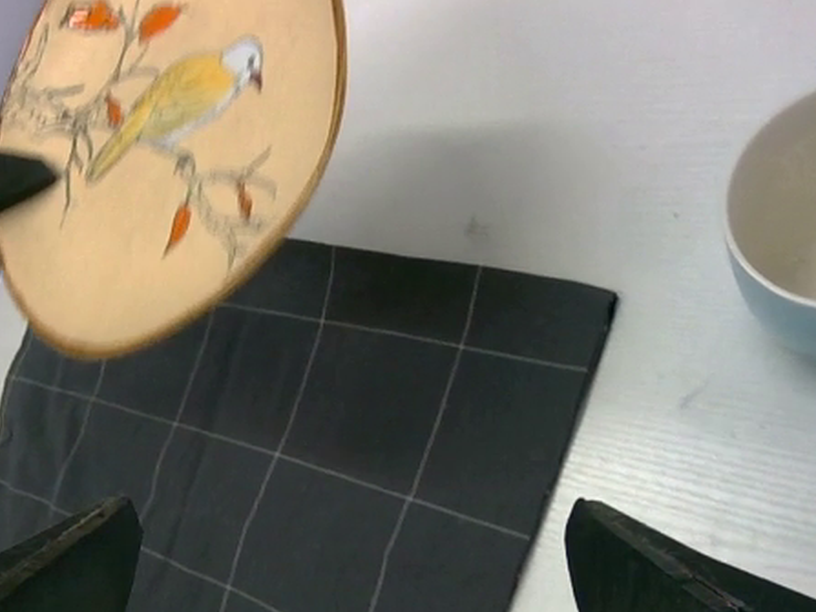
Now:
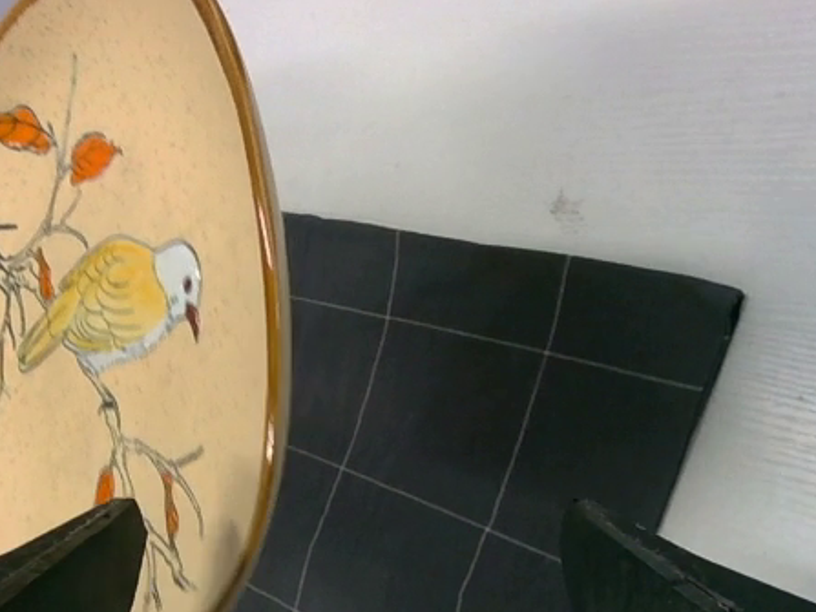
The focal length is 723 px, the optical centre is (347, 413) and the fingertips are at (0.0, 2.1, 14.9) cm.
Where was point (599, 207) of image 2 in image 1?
[503, 230]
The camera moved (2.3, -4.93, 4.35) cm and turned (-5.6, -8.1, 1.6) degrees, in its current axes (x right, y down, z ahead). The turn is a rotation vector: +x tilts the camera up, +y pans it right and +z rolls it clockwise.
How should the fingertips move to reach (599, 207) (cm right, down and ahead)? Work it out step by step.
In image 1: (503, 230)
Lens distortion: small
With the camera's turn undone = (503, 230) rotated by (5.6, 8.1, -1.6) degrees = (614, 137)
Disparity in y = 137 - 207 = -70 px
Pixels from centre = 137 - 413 = -276 px
Depth = (focal length * move down - pixels from centre * move ahead) / disparity = (723 * (-4.93) - (-276) * 4.35) / (-70) = (-3564.39 - (-1200.6)) / (-70) = -2363.79 / (-70) = 33.8 cm
Right of the camera: about 11.9 cm
Down from the camera: about -9.7 cm
From the fingertips = (right, down, depth) - fingertips = (11.9, -9.7, 33.8) - (0.0, 2.1, 14.9) = (11.9, -11.8, 18.9) cm
If I closed now, would that point be between the fingertips? no
